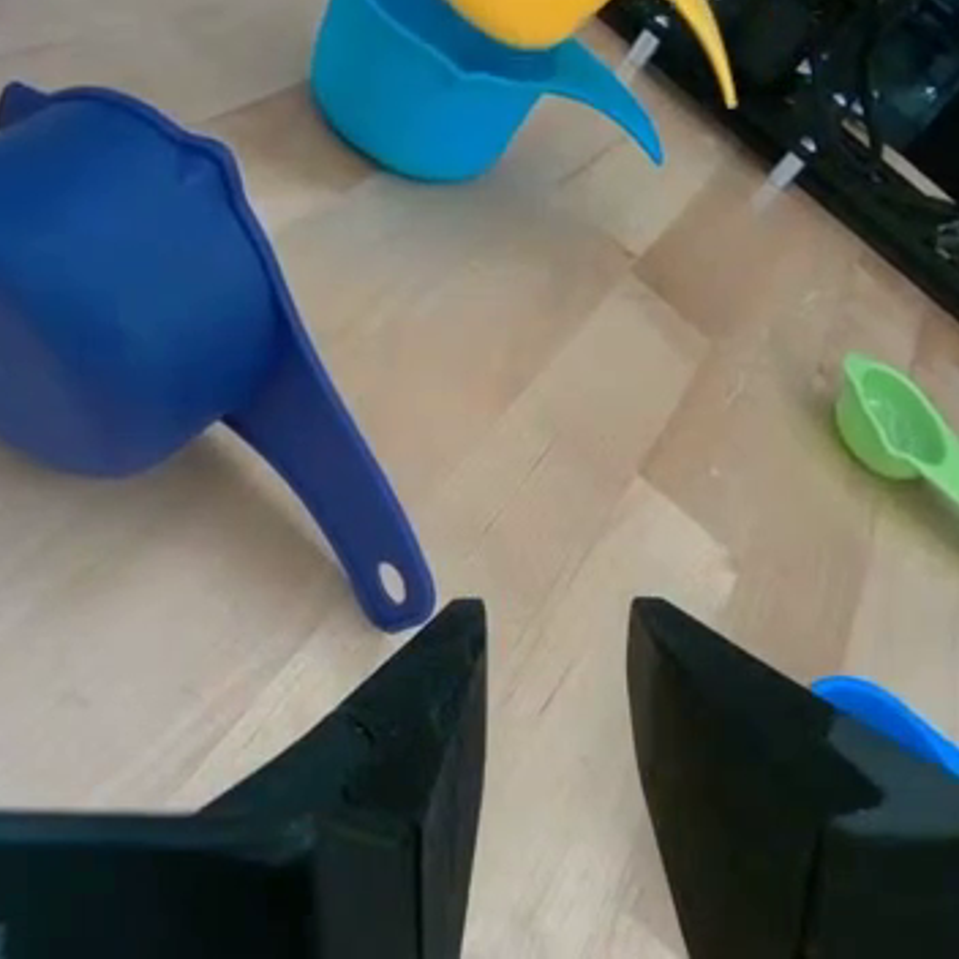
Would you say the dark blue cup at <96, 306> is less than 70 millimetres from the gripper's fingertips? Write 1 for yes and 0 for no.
0
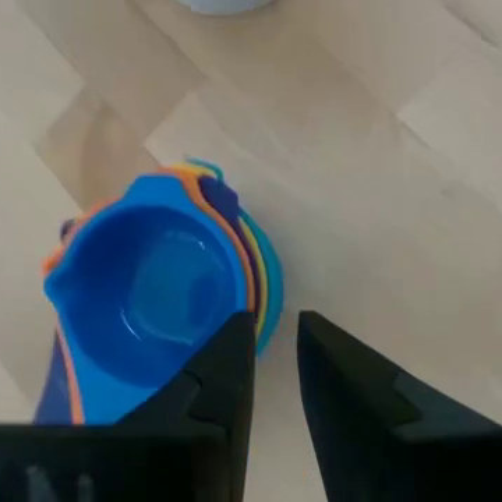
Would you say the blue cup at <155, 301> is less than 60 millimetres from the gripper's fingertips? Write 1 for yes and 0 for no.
0
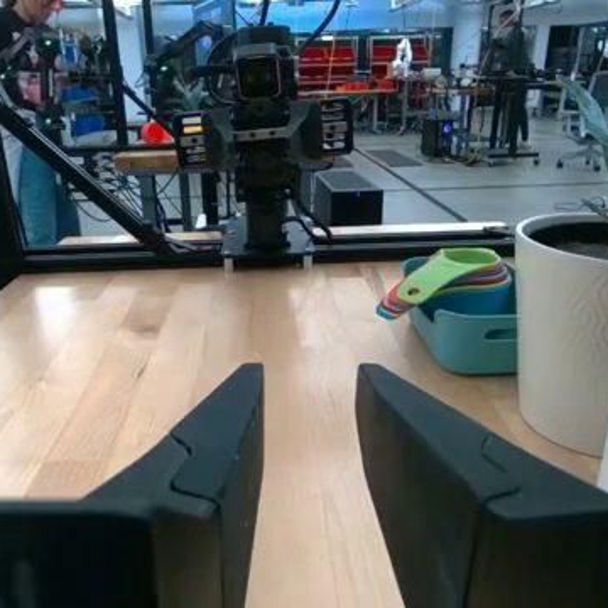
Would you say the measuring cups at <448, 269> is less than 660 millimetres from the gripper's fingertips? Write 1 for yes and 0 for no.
1
